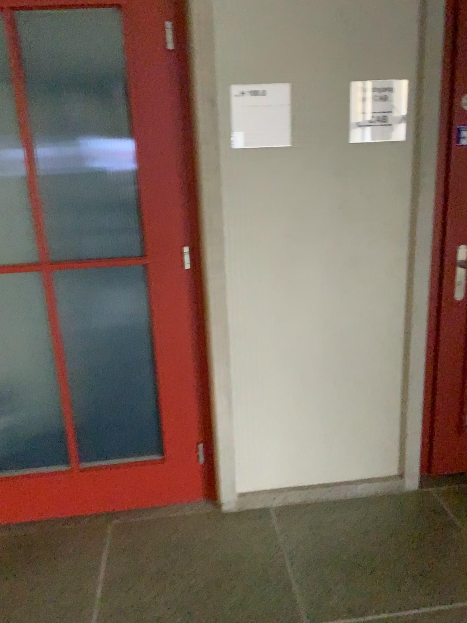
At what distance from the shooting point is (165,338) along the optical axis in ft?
6.82

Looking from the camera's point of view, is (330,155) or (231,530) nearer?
(330,155)

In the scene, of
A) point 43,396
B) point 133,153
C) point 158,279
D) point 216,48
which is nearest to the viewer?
point 216,48

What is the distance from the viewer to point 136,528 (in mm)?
2154

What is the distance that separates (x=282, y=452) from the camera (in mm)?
2217

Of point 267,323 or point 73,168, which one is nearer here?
point 73,168

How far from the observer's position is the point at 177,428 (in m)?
2.19

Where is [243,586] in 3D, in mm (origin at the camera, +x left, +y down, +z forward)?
(-38, 990, 1817)

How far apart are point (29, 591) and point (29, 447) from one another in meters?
0.77

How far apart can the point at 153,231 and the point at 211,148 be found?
1.25 feet

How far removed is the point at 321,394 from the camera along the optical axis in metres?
2.17

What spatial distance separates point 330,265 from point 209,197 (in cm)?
55

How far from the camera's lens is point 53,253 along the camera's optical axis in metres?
2.03

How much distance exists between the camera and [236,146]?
187 centimetres

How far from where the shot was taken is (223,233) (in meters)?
1.94

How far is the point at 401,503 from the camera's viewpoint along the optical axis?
2.22m

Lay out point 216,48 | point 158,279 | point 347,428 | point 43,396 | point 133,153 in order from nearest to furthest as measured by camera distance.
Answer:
1. point 216,48
2. point 133,153
3. point 158,279
4. point 347,428
5. point 43,396

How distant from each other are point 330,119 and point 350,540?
5.26ft

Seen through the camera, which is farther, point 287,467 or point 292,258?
point 287,467

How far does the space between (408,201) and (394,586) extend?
139 cm

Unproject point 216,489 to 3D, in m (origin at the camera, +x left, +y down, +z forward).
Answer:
(0.07, 0.80, 2.24)

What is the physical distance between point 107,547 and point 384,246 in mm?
1616

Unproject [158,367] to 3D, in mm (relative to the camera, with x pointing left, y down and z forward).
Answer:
(303, 256, 2105)
